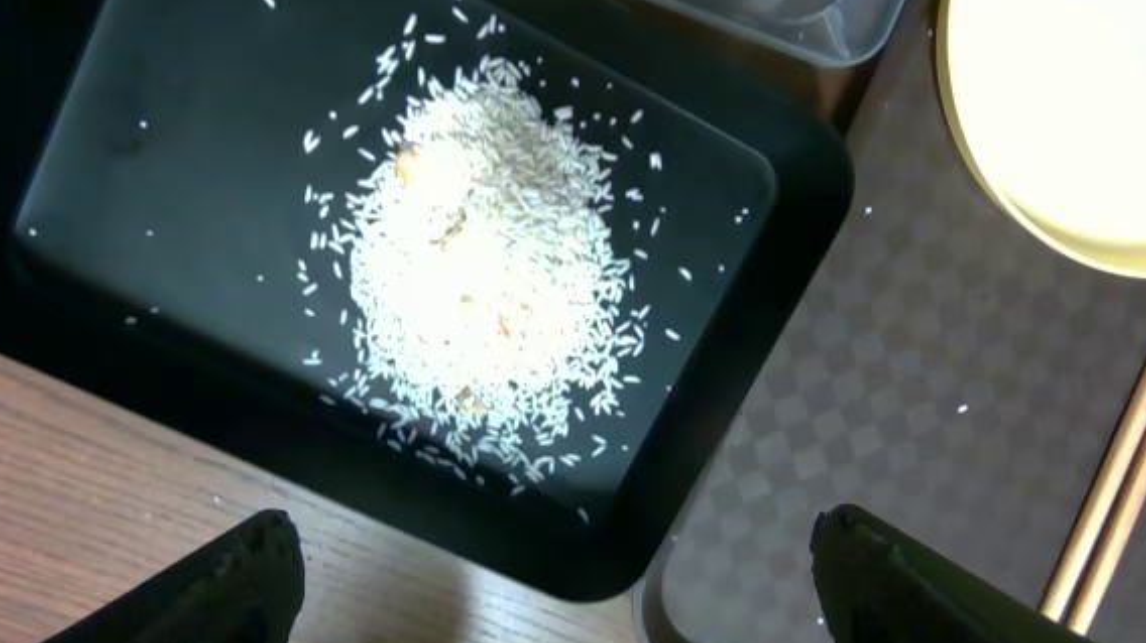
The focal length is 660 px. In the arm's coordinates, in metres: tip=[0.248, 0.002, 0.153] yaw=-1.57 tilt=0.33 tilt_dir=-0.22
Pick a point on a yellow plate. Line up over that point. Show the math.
Yellow plate: at (1066, 77)
Going straight down, the gripper lands at: (519, 344)
Offset right in the image ≈ 0.208 m
Offset up in the image ≈ 0.106 m
Image right, in the arm's axes = (cos(yaw), sin(yaw)) = (cos(-1.57), sin(-1.57)) = (0.001, -1.000)
Image up, in the arm's axes = (-sin(yaw), cos(yaw)) = (1.000, 0.001)
Move = offset right * image right + offset up * image up = 0.208 * (0.001, -1.000) + 0.106 * (1.000, 0.001) = (0.106, -0.208) m
New position = tip + move = (0.248, 0.002) + (0.106, -0.208) = (0.354, -0.206) m
Length of the move = sqrt(0.106^2 + (-0.208)^2) = 0.233 m
Lined up to begin with (within 0.02 m)? 0.233 >= 0.02, so no
